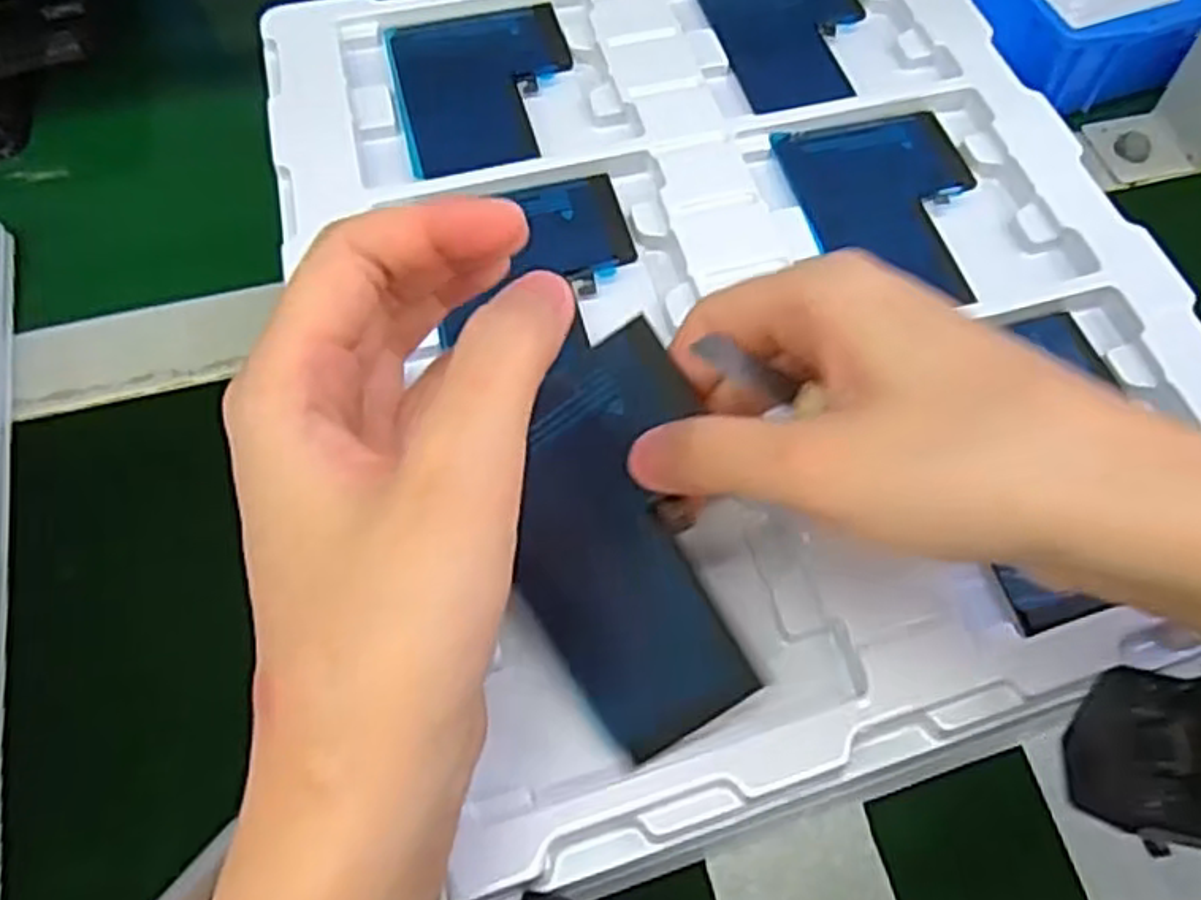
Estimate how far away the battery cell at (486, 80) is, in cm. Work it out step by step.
Edges: (396, 97), (572, 63)
Real size ≈ 7.0 cm
Size in pixels = √((572 - 396)² + (97 - 63)²) = 179 px
Focal length ≈ 940 px
Distance from the camera = focal length · real size / size in pixels = 940 · 7.0 / 179 = 36.8 cm
